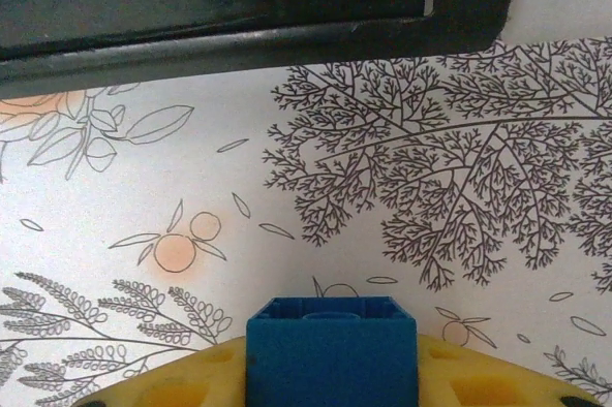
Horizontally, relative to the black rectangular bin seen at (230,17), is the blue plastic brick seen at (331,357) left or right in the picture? right
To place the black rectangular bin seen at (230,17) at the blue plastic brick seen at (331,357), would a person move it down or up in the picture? down
